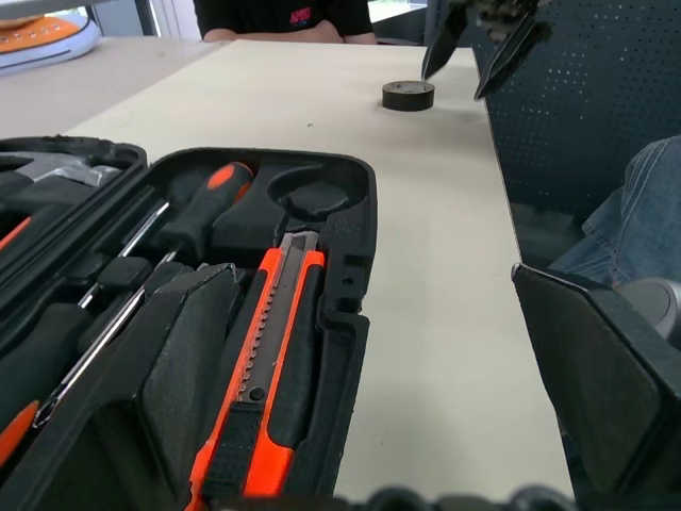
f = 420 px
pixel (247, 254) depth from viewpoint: 20.2 centimeters
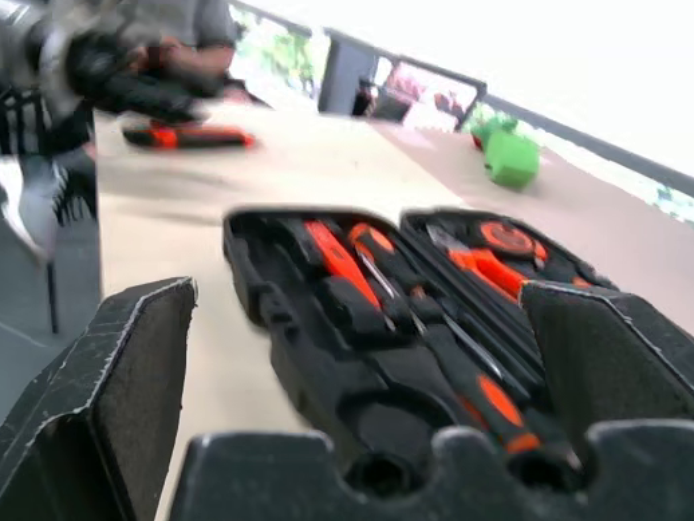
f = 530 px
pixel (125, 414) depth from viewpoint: 6.3 centimeters
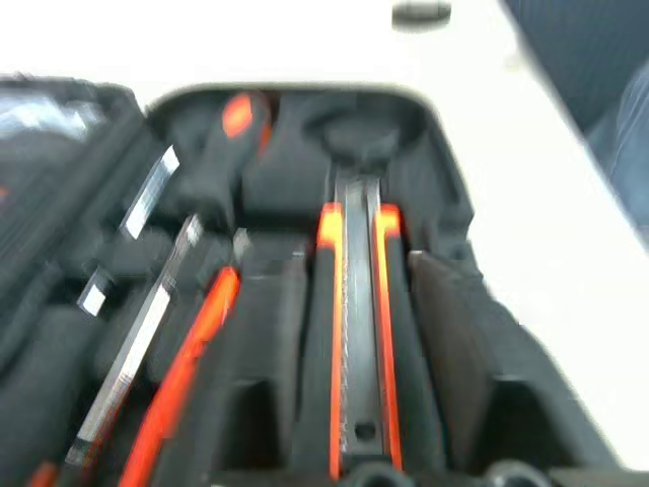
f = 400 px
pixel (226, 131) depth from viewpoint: 17.4 centimeters
